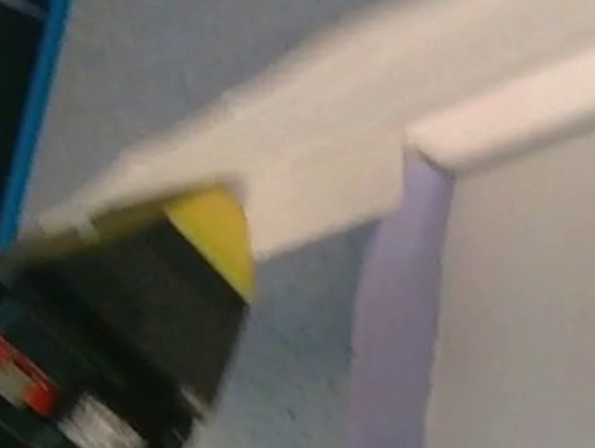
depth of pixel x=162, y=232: 25.1 cm
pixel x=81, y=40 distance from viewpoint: 73.5 cm
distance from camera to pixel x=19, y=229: 73.2 cm
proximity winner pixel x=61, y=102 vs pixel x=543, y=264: pixel x=543, y=264
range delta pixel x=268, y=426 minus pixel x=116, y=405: 17.7 cm
